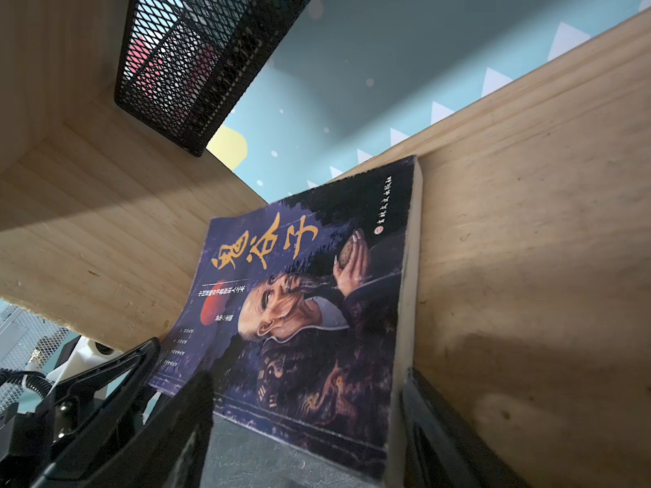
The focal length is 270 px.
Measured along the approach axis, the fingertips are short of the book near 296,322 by 4.2 centimetres.
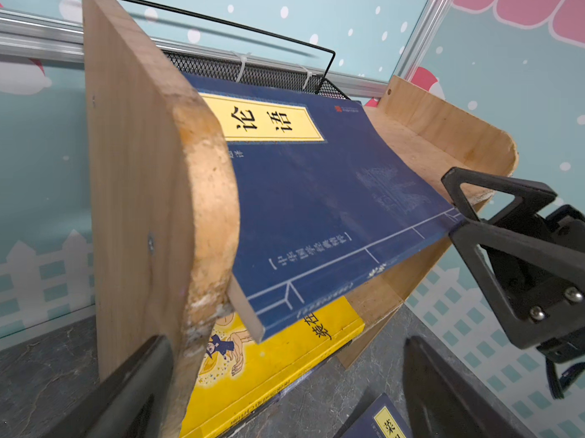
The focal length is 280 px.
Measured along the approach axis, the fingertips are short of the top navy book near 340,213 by 6.6 centimetres.
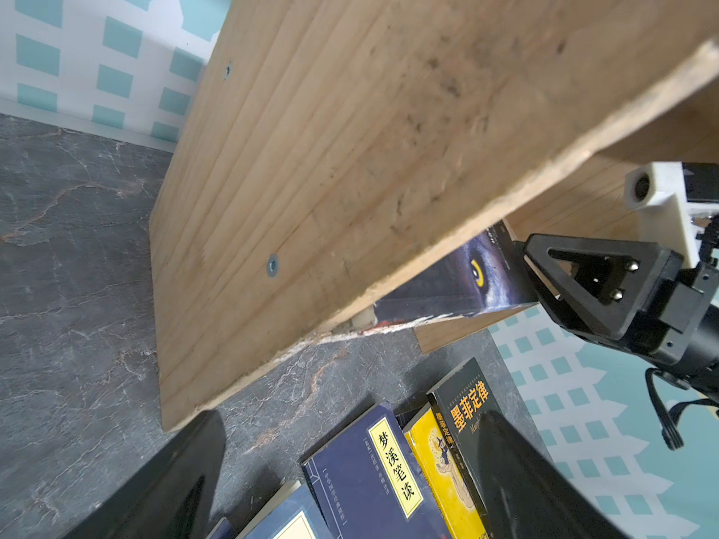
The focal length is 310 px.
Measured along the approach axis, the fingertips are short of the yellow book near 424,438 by 19.2 centimetres.
